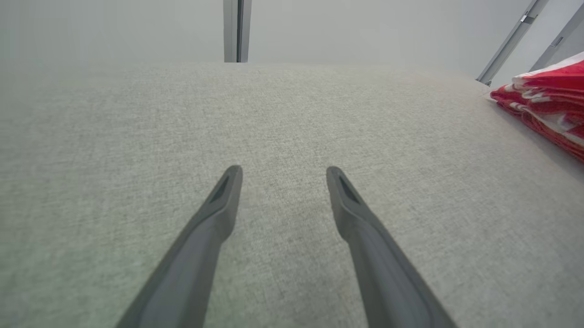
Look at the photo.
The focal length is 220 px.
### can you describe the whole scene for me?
two dark gripper fingers reach in from the bottom over a plain, pale grey-green surface that's mostly empty. a red and white bundle that looks like folded cloth or bags sits at the right edge. behind the surface there's a pale backdrop with some grey metal-looking posts.

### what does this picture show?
it shows a gripper's two dark fingers over a mostly bare pale surface, with a crumpled red and white bundle off to the right.

### Distance of the spot at pixel (261, 69) from camera < 10 centimetres? Write 1 for yes and 0 for no.
0

### How far from the camera would you say the spot at pixel (327, 154) is? No need to be exact.
16 centimetres.

### which is nearer, the spot at pixel (52, 94) or the spot at pixel (372, 265)
The spot at pixel (372, 265).

### What distance separates the metal post near (232, 29) from the camera? No need to be exact.
52 centimetres.

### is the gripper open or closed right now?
it's open, with a clear gap between the two fingers.

